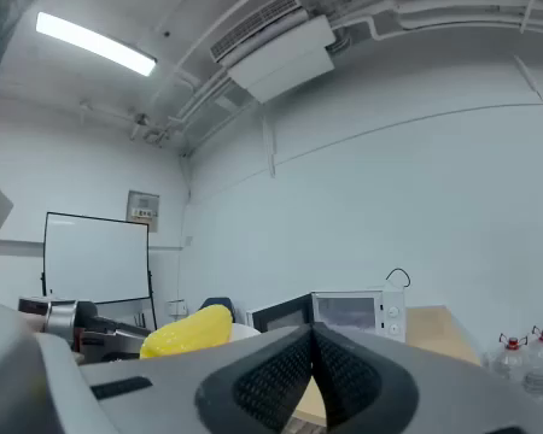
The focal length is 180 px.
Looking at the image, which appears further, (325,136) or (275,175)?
(275,175)

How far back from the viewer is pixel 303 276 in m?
1.354

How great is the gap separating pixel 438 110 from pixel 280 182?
1.425 metres

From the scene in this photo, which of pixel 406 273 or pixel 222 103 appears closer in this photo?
pixel 406 273

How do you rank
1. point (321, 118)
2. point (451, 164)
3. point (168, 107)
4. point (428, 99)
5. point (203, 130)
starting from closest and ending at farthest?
point (451, 164), point (428, 99), point (321, 118), point (168, 107), point (203, 130)

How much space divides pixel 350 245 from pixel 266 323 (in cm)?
83.8

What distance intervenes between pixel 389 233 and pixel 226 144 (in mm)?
2186

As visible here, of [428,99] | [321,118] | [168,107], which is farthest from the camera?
[168,107]

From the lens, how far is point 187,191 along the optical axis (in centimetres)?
274.7

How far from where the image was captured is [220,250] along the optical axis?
2056 mm

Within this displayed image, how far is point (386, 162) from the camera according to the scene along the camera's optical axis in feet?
3.560

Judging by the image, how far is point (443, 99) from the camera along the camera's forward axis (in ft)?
2.787

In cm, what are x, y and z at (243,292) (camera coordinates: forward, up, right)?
(174.3, -73.7, -30.0)

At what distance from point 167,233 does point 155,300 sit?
2.894 feet

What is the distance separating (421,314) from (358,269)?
19.35 inches

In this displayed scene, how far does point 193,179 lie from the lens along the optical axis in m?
2.752

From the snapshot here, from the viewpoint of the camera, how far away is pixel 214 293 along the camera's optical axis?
2038 mm

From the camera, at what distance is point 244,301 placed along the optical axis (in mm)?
1716

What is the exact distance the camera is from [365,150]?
1.203 meters

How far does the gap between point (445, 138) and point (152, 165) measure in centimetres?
323.2

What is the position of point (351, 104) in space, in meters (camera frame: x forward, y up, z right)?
(1.339, 0.995, 0.640)

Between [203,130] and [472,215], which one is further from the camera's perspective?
[203,130]

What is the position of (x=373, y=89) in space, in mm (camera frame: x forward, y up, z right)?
(1230, 1121, 803)
